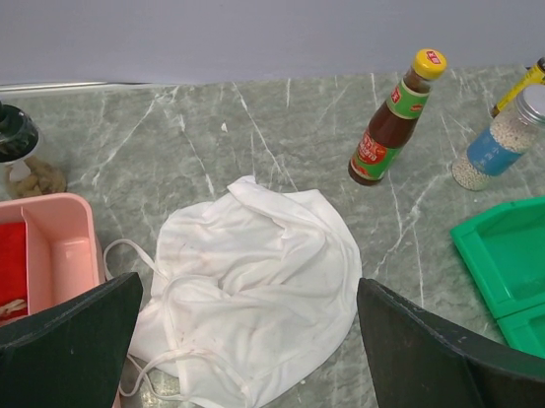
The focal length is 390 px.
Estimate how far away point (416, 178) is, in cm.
56.0
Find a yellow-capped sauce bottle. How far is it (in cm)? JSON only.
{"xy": [393, 124], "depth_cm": 44.3}
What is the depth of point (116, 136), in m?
0.52
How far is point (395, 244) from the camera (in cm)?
50.4
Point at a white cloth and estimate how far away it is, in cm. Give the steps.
Pixel: (256, 256)
Edges: (183, 208), (279, 396)
Apparent size = √((279 - 183)² + (396 - 208)²) = 211 px
Real size ≈ 24.0 cm
Depth = focal length · real size / apparent size = 390 · 24.0 / 211 = 44.4 cm
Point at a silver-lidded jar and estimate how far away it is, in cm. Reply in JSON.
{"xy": [502, 139], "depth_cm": 48.4}
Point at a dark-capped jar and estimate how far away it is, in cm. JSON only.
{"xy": [4, 139], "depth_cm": 36.8}
